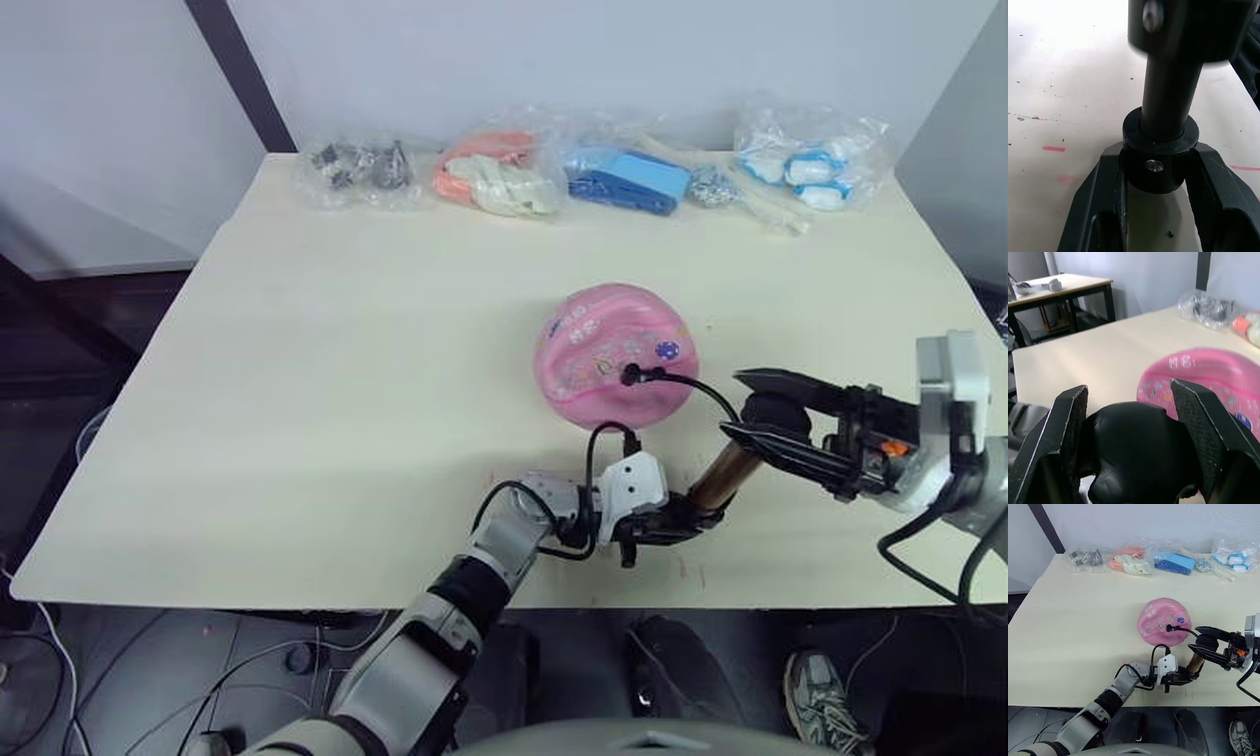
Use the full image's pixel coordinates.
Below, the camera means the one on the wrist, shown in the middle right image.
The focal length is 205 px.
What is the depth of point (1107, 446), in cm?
6.9
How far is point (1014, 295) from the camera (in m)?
1.209
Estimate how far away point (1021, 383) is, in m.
0.519
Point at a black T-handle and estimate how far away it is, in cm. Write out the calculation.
Pixel: (1138, 448)
Endpoints: (1088, 452), (1195, 452)
Span in pixels = 1195 − 1088 = 107 px
Real span ≈ 3.8 cm
Distance = focal length × real span ÷ span in pixels = 205 × 3.8 ÷ 107 = 7.3 cm
